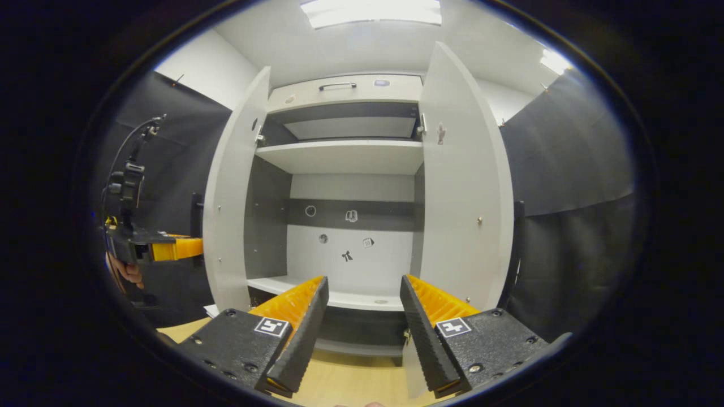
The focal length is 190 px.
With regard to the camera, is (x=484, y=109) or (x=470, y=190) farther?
(x=470, y=190)

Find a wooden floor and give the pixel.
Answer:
(350,385)

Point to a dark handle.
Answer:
(337, 86)

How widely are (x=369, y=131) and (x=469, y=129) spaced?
20.61 inches

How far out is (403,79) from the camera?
41.4 cm

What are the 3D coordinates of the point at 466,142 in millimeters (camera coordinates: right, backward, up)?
(123, -177, 88)

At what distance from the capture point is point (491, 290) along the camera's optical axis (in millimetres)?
113

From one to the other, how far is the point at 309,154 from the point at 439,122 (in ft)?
1.218

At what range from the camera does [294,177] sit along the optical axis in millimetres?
750

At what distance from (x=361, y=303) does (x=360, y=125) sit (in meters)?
0.635

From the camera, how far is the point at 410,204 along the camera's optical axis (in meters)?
0.690

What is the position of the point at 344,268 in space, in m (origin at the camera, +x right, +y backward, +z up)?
(-0.075, -0.701, -0.280)

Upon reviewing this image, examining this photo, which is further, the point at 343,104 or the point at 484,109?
the point at 343,104

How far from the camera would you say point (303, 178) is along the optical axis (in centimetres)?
74.3

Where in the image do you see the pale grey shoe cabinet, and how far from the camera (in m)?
(345, 155), 0.502 m

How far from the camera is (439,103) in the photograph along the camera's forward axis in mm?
245

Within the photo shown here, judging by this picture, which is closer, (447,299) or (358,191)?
(447,299)

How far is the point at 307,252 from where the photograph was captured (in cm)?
71.7

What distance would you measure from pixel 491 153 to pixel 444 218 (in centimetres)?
15.5

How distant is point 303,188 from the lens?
2.426 feet
